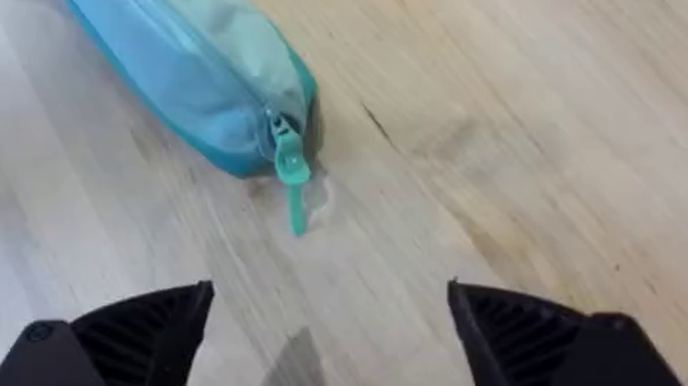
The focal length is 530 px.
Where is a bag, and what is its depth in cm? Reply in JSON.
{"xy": [200, 53], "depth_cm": 25.0}
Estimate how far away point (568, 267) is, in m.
0.274
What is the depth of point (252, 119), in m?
0.276
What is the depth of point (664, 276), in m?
0.263
